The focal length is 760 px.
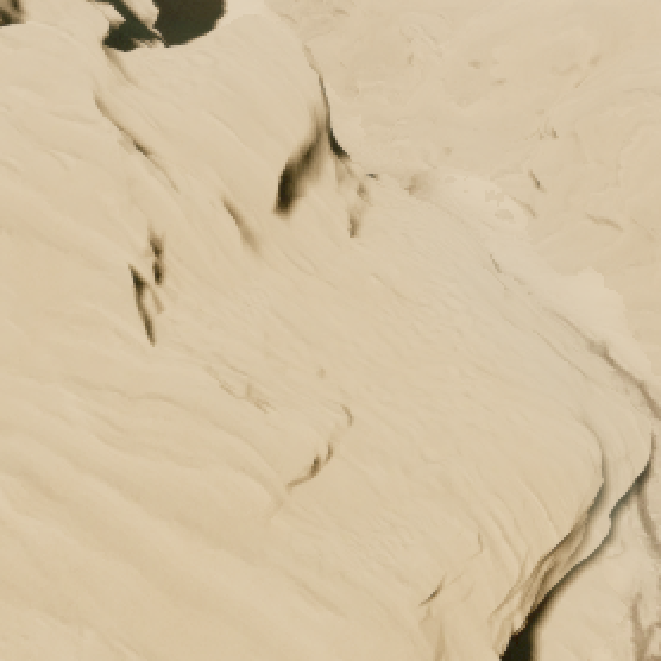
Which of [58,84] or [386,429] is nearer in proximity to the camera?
[386,429]

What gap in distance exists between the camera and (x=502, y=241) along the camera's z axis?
40.5 m

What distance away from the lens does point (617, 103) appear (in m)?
35.7

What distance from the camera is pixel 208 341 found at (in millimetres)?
19095

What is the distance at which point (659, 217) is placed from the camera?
34.2 m

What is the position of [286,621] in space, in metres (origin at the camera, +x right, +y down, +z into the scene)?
(-0.82, 5.90, 15.35)

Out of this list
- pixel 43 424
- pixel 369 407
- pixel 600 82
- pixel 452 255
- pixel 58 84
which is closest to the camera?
pixel 43 424

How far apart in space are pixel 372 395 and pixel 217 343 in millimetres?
4060

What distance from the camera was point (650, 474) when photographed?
28.4m

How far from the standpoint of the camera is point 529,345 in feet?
77.4

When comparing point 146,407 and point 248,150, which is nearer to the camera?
point 146,407

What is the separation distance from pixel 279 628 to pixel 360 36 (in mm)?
44558

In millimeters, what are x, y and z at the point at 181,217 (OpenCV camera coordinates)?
(-3836, -2978, 20931)

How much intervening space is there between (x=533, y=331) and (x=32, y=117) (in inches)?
648

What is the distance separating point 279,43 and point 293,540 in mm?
18313

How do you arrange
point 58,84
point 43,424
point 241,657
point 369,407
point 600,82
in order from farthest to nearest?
point 600,82 → point 58,84 → point 369,407 → point 43,424 → point 241,657

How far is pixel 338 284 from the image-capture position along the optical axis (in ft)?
77.7

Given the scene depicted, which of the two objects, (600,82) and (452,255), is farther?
(600,82)

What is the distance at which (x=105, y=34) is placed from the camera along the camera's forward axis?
3863cm

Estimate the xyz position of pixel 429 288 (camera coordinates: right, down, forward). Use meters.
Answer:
(3.34, -1.34, 24.83)

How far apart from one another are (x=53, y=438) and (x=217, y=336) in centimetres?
445

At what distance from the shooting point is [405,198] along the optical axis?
3040cm

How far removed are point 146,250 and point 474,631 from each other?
12384 millimetres
